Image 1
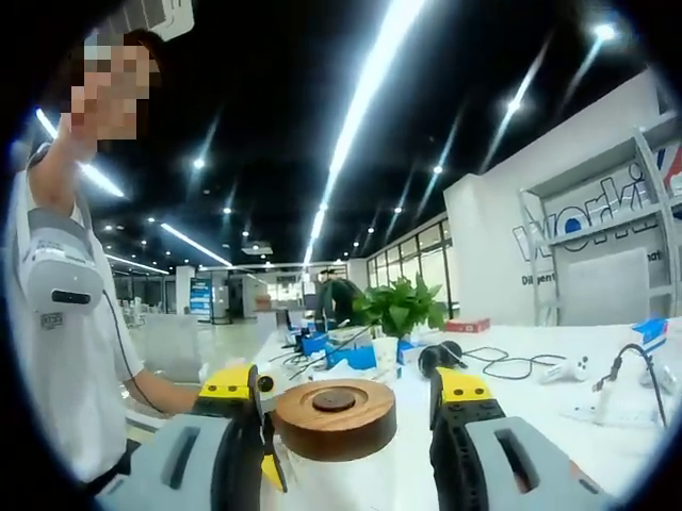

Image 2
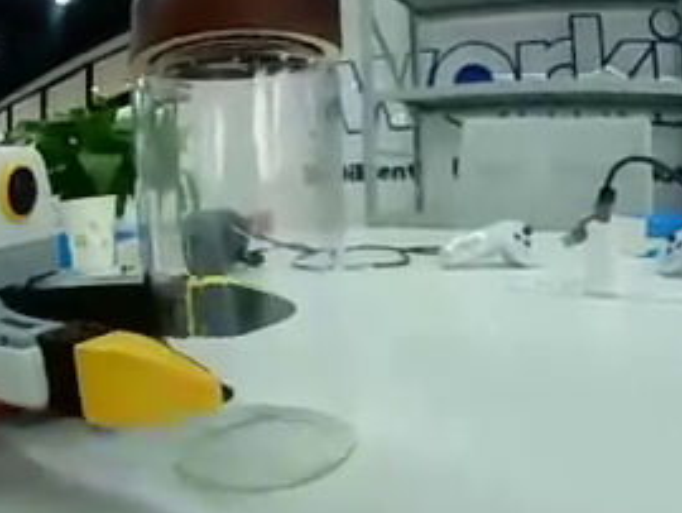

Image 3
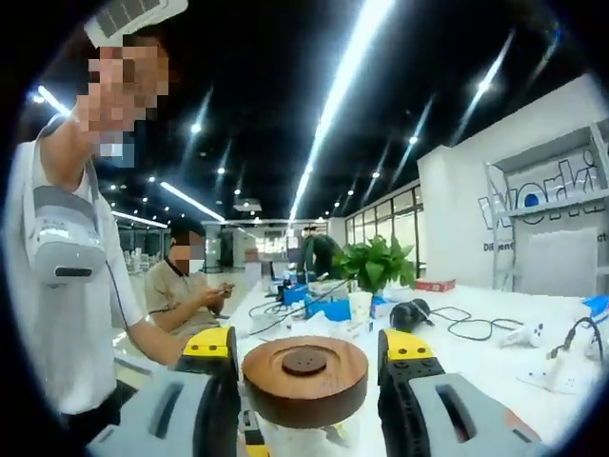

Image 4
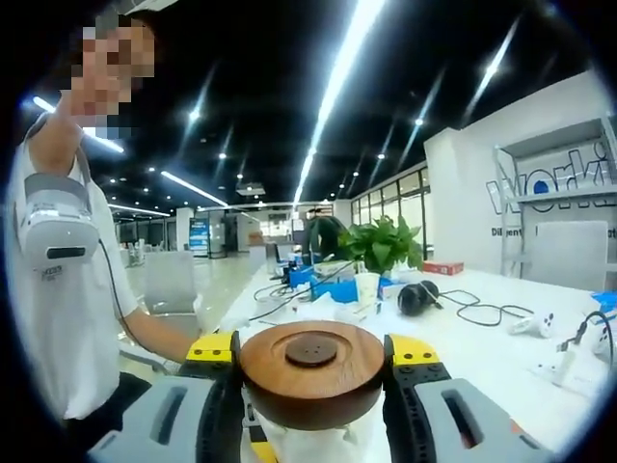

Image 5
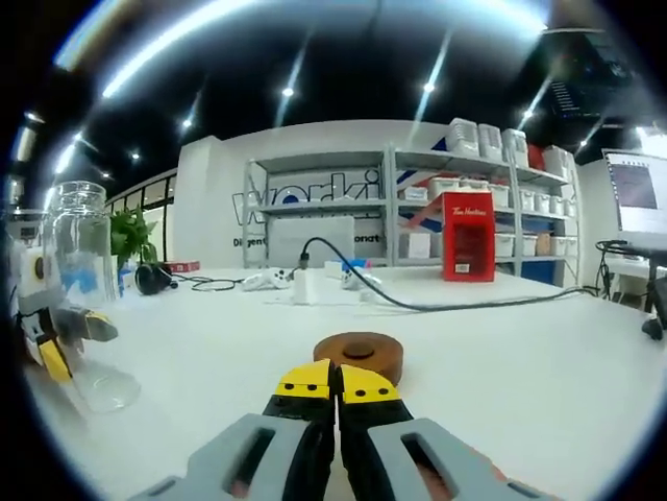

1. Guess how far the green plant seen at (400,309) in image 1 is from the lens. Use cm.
Maybe 76 cm.
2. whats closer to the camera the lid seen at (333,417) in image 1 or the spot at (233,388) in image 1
That's the spot at (233,388) in image 1.
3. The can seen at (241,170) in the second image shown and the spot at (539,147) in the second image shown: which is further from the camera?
The more distant is the spot at (539,147) in the second image shown.
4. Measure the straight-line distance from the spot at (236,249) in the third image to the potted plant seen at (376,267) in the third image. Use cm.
My estimate is 497 cm.
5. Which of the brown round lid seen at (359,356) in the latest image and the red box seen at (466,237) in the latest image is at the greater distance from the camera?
the red box
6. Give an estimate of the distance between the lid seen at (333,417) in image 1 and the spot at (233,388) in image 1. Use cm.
Roughly 6 cm in a straight line.
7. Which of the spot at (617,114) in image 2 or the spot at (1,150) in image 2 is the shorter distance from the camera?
That would be the spot at (1,150) in image 2.
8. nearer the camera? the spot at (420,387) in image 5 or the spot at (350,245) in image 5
The nearer one is the spot at (420,387) in image 5.
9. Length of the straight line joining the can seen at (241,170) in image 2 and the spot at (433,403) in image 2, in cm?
Just about 15 cm.
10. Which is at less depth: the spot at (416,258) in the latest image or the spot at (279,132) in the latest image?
The spot at (416,258) in the latest image, by the look of it.
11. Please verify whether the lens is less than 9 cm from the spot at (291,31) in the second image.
no
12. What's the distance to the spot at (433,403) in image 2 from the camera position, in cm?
24 cm from the camera.
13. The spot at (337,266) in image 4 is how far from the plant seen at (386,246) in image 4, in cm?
Looks like 19 cm.
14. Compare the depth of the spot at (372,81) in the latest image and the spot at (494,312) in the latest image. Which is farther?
The spot at (372,81) in the latest image.
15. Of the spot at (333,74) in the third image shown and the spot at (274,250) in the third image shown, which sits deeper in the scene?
The spot at (274,250) in the third image shown is the farther one.
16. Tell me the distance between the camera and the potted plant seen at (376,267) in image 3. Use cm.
Roughly 72 cm from the viewpoint.
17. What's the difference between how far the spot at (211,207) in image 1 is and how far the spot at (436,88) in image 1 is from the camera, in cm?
170 cm farther.
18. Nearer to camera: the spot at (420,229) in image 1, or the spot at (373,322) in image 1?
The spot at (373,322) in image 1 is closer.
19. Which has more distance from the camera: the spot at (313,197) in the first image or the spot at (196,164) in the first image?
That's the spot at (313,197) in the first image.
